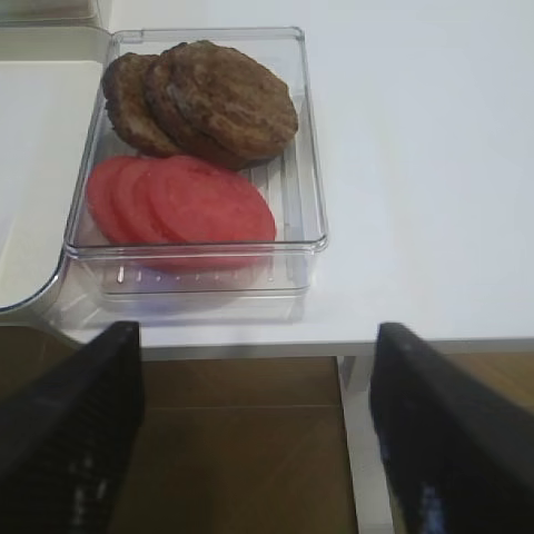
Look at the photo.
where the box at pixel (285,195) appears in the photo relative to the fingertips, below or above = Above.
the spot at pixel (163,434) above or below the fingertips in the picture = Below.
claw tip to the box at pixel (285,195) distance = 24 centimetres.
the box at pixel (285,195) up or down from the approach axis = Down.
